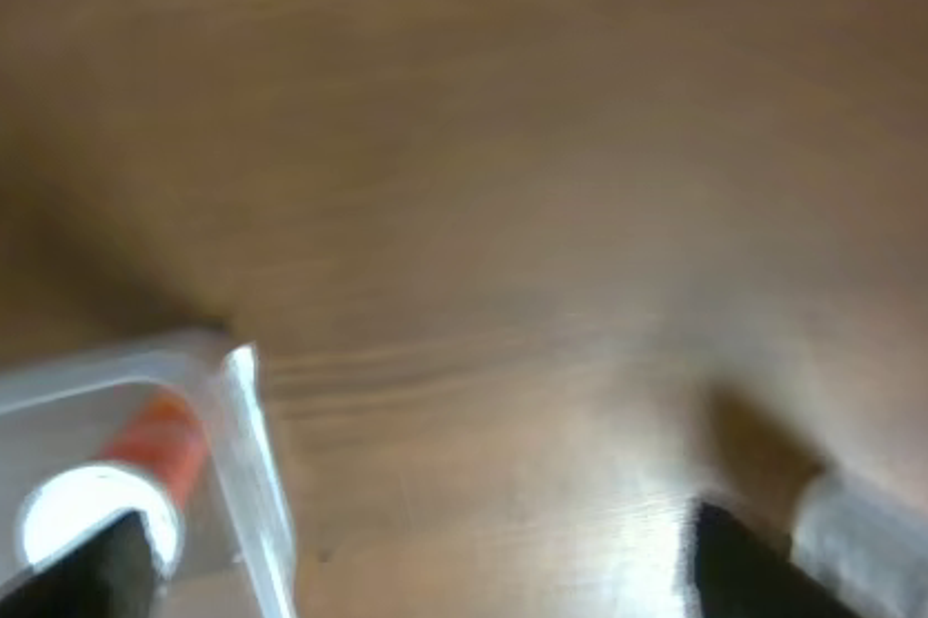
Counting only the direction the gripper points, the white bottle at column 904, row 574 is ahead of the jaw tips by 129 mm.
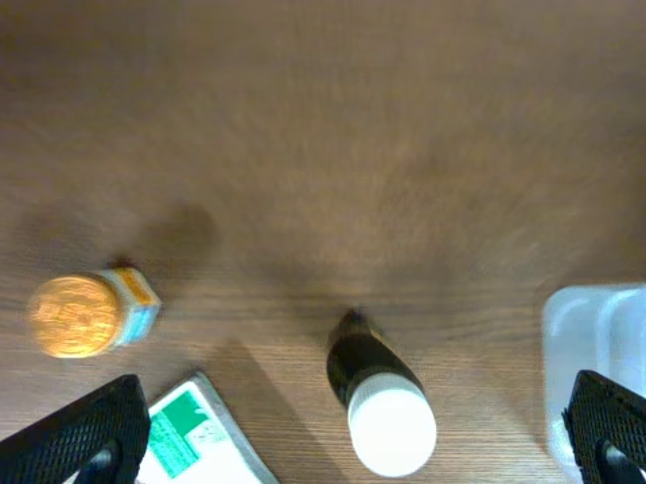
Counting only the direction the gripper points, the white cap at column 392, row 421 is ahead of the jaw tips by 37 mm.
